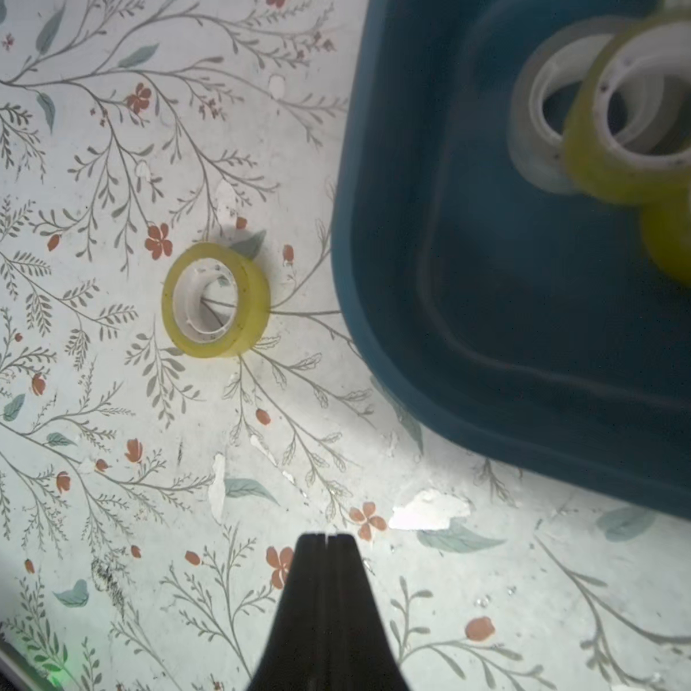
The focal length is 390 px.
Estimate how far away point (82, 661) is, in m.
0.217
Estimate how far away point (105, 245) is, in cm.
22.0
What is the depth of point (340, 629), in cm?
6.7
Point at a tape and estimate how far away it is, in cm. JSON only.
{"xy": [235, 329], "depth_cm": 16.8}
